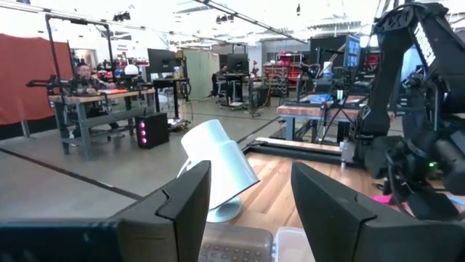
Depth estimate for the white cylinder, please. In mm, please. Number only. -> 430
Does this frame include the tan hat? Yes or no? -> no
